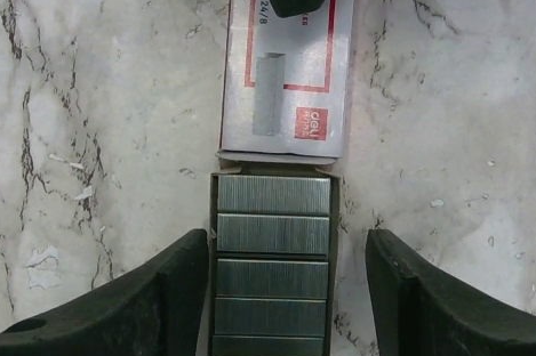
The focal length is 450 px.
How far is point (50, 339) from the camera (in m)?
0.062
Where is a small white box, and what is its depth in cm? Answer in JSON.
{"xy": [287, 69], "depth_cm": 14.1}
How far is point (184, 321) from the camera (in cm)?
11.6
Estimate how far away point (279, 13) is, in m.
0.123
